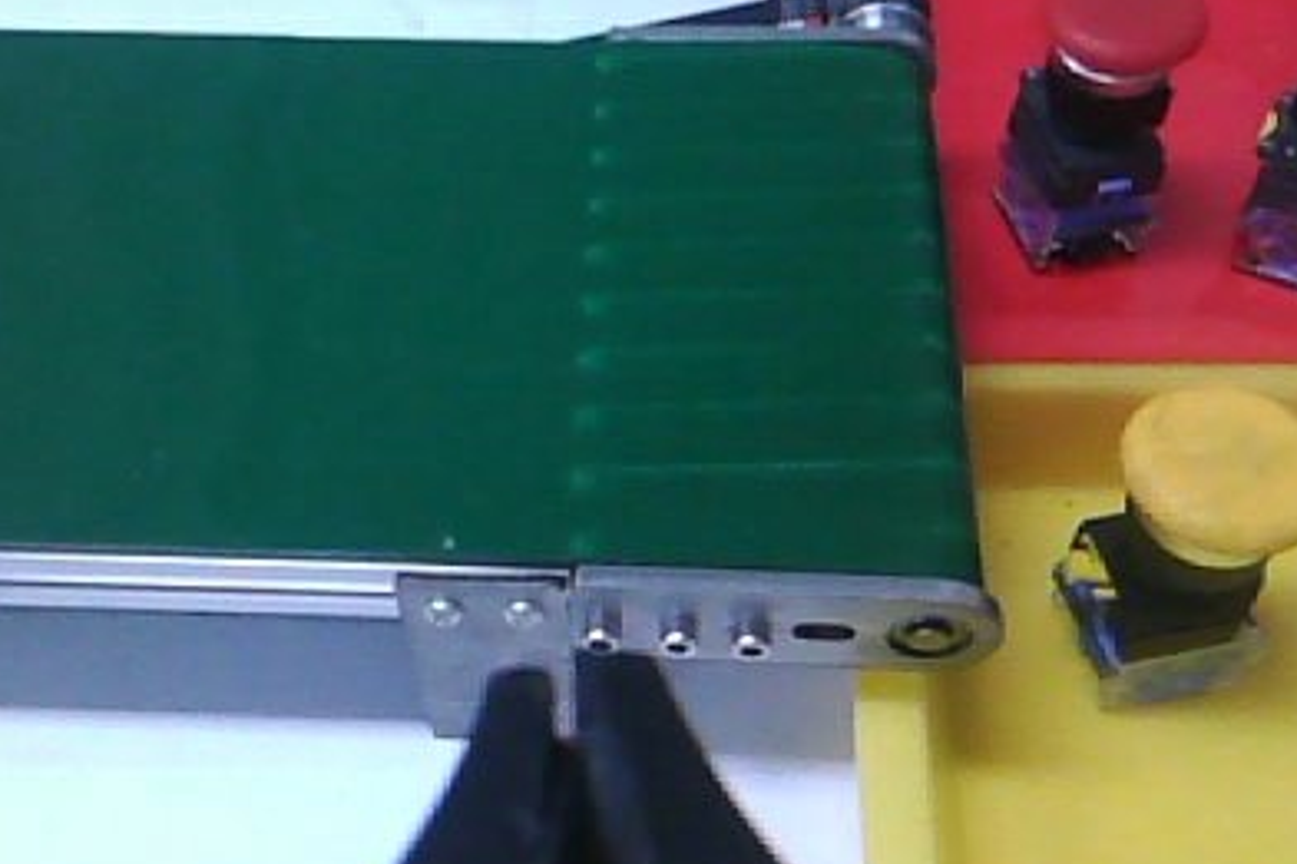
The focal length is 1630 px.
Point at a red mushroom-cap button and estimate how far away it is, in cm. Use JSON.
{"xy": [1123, 18], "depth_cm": 38.6}
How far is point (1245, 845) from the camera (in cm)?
33.9
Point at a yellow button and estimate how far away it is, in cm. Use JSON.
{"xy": [1225, 468], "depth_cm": 30.8}
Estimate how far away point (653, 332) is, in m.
0.344
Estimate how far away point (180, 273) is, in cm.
36.0
